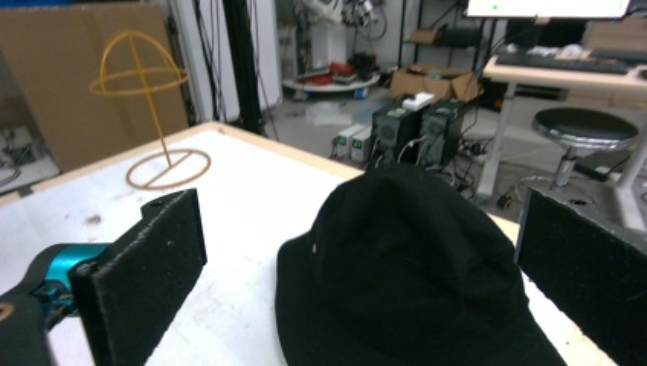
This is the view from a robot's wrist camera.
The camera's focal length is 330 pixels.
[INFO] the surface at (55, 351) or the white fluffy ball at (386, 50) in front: Not visible.
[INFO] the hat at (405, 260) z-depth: 28 centimetres.
